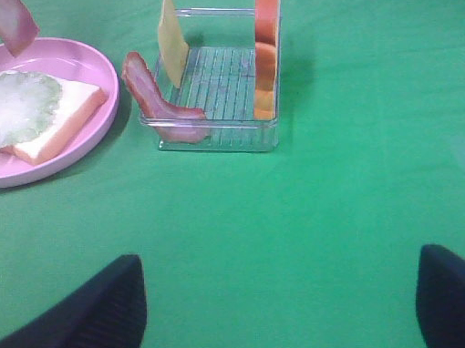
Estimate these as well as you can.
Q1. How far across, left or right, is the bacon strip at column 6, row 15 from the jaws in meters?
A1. 0.246 m left.

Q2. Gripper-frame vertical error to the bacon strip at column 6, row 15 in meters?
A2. 0.048 m up.

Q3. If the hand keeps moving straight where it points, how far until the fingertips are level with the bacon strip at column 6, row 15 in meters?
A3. 0.361 m.

